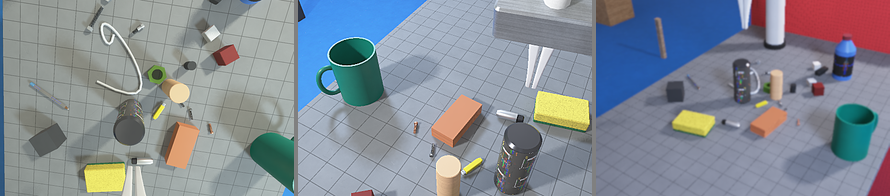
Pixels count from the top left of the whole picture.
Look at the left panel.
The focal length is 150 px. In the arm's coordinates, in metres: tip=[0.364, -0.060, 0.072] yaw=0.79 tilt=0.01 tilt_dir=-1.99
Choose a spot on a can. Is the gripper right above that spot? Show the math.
Can: at (129, 123)
Spot straight below the gripper: (134, 126)
Offset right in the picture ≈ -0.008 m
Offset up in the picture ≈ 0.005 m
Picture right, in the arm's axes = (cos(yaw), sin(yaw)) = (cos(0.79), sin(0.79)) = (0.704, 0.710)
Picture up, in the arm's axes = (-sin(yaw), cos(yaw)) = (-0.710, 0.704)
Move = offset right * picture right + offset up * picture up = -0.008 * (0.704, 0.710) + 0.005 * (-0.710, 0.704) = (-0.009, -0.002) m
Goal = tip + move = (0.364, -0.060) + (-0.009, -0.002) = (0.355, -0.062) m
Length of the move = sqrt((-0.009)^2 + (-0.002)^2) = 0.009 m
Lined up (within 0.02 m)? 0.009 < 0.02, so yes
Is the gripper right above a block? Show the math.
Block: at (181, 144)
Spot straight below the gripper: (134, 126)
Offset right in the picture ≈ 0.111 m
Offset up in the picture ≈ -0.091 m
Picture right, in the arm's axes = (cos(yaw), sin(yaw)) = (cos(0.79), sin(0.79)) = (0.704, 0.710)
Picture up, in the arm's axes = (-sin(yaw), cos(yaw)) = (-0.710, 0.704)
Move = offset right * picture right + offset up * picture up = 0.111 * (0.704, 0.710) + (-0.091) * (-0.710, 0.704) = (0.143, 0.015) m
Goal = tip + move = (0.364, -0.060) + (0.143, 0.015) = (0.507, -0.045) m
Length of the move = sqrt(0.143^2 + 0.015^2) = 0.144 m
Lined up (within 0.02 m)? 0.144 >= 0.02, so no
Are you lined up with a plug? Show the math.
Plug: at (159, 111)
Spot straight below the gripper: (134, 126)
Offset right in the picture ≈ 0.058 m
Offset up in the picture ≈ -0.012 m, after correcting for the viewing angle (in raw pixels, the point is above the landing spot)
Picture right, in the arm's axes = (cos(yaw), sin(yaw)) = (cos(0.79), sin(0.79)) = (0.704, 0.710)
Picture up, in the arm's axes = (-sin(yaw), cos(yaw)) = (-0.710, 0.704)
Move = offset right * picture right + offset up * picture up = 0.058 * (0.704, 0.710) + (-0.012) * (-0.710, 0.704) = (0.049, 0.033) m
Goal = tip + move = (0.364, -0.060) + (0.049, 0.033) = (0.413, -0.027) m
Length of the move = sqrt(0.049^2 + 0.033^2) = 0.059 m
Lined up (within 0.02 m)? 0.059 >= 0.02, so no
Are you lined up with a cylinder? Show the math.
Cylinder: at (175, 91)
Spot straight below the gripper: (134, 126)
Offset right in the picture ≈ 0.074 m
Offset up in the picture ≈ 0.051 m
Picture right, in the arm's axes = (cos(yaw), sin(yaw)) = (cos(0.79), sin(0.79)) = (0.704, 0.710)
Picture up, in the arm's axes = (-sin(yaw), cos(yaw)) = (-0.710, 0.704)
Move = offset right * picture right + offset up * picture up = 0.074 * (0.704, 0.710) + 0.051 * (-0.710, 0.704) = (0.016, 0.088) m
Goal = tip + move = (0.364, -0.060) + (0.016, 0.088) = (0.380, 0.028) m
Length of the move = sqrt(0.016^2 + 0.088^2) = 0.089 m
Lined up (within 0.02 m)? 0.089 >= 0.02, so no
